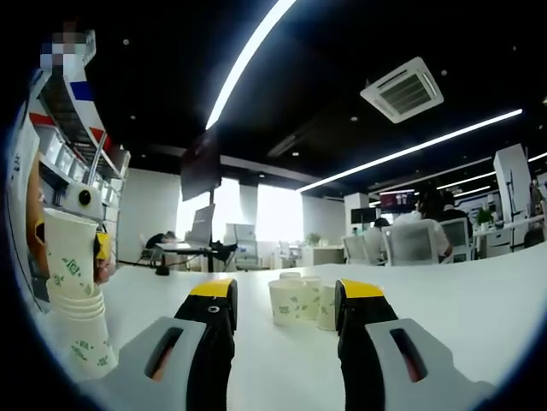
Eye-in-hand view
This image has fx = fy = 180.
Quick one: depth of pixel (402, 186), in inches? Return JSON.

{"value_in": 202.5}

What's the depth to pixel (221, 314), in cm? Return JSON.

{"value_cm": 7.2}

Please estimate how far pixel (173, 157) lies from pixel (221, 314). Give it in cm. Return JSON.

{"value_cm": 465.9}

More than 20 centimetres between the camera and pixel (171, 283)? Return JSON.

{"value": true}

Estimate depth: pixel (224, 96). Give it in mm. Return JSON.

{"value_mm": 1908}

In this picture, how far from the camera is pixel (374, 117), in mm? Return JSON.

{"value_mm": 2627}

